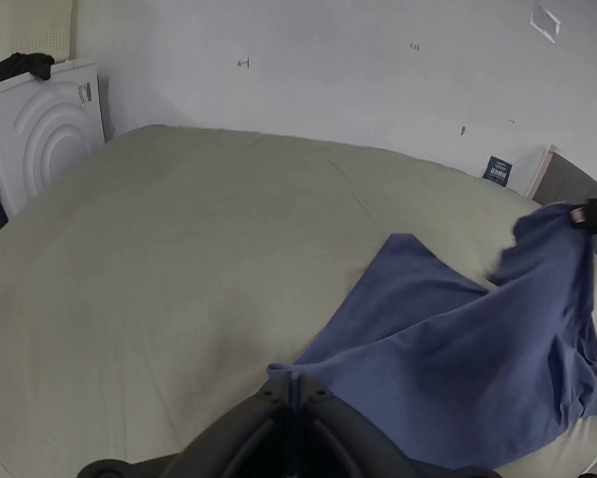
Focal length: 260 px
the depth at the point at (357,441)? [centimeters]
Maybe 5.7 cm.

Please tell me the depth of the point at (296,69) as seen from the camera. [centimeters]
88.6 cm, roughly.

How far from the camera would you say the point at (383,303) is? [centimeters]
Close to 32.6 cm.

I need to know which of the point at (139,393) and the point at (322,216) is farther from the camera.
The farther one is the point at (322,216).

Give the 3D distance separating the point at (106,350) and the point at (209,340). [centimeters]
I get 12.3 cm.

